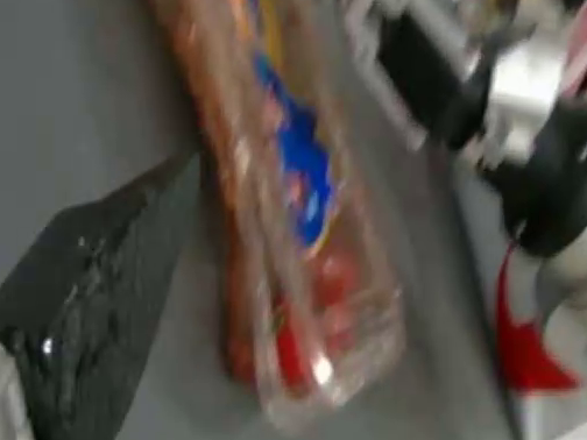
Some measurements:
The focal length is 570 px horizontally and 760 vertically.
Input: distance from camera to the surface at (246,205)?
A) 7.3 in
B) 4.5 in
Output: A
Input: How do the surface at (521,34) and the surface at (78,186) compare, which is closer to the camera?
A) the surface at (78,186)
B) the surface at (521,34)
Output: A
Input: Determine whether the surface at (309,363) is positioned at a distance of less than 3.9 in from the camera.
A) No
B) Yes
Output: A
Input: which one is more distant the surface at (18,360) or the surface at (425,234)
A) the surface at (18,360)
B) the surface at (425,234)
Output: B
